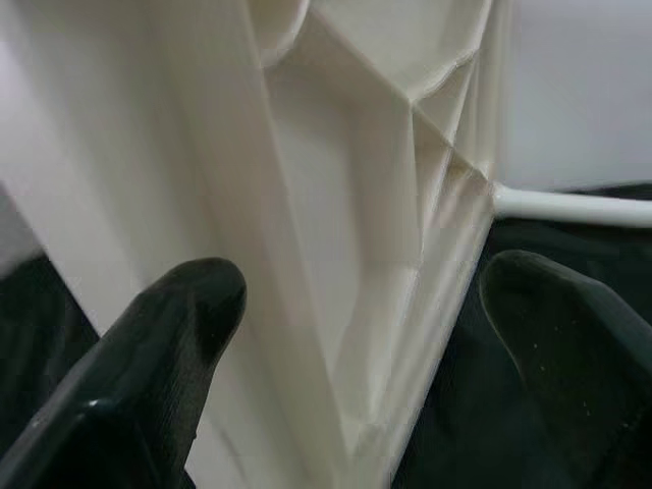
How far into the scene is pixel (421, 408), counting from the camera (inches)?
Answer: 11.6 inches.
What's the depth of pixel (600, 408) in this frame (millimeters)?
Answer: 65 millimeters.
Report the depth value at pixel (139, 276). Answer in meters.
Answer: 0.097 meters.
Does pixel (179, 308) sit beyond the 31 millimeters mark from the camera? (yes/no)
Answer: Yes.
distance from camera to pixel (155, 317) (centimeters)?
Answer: 6.7 centimeters.
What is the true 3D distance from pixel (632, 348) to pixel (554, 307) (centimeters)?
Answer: 1.6 centimeters.
